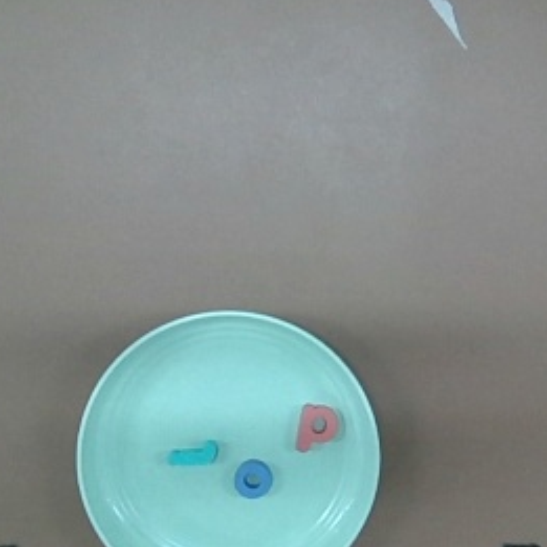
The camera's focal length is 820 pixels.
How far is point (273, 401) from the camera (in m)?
0.552
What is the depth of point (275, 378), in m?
0.551
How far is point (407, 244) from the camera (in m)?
0.553
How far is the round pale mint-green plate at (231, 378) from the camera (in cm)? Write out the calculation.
Actual size ≈ 19.7 cm
Edge pixels: (78, 458), (378, 458)
Apparent size = 378 − 78 = 300 px
Depth = focal length × actual size ÷ apparent size = 820 × 19.7 ÷ 300 = 53.8 cm
